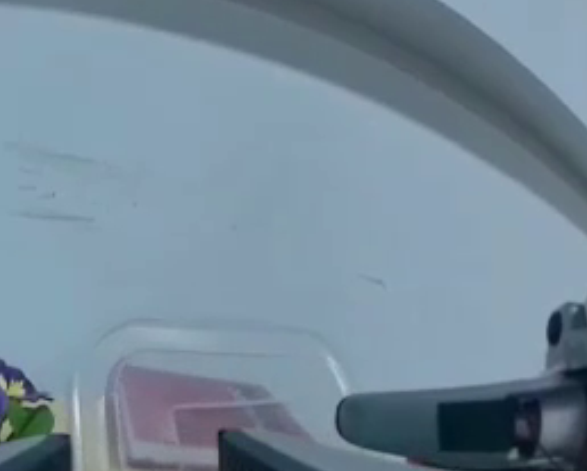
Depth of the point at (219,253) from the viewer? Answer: The point at (219,253) sits about 58.1 cm away.
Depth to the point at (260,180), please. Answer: Roughly 60.5 cm from the viewpoint.
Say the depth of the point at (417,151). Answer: Roughly 74.9 cm from the viewpoint.
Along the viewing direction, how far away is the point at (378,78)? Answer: 69.7 cm, roughly.
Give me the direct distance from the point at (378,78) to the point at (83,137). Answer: roughly 57.1 cm
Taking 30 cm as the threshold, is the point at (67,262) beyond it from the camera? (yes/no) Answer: Yes
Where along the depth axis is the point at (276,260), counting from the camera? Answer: Close to 62.7 cm.
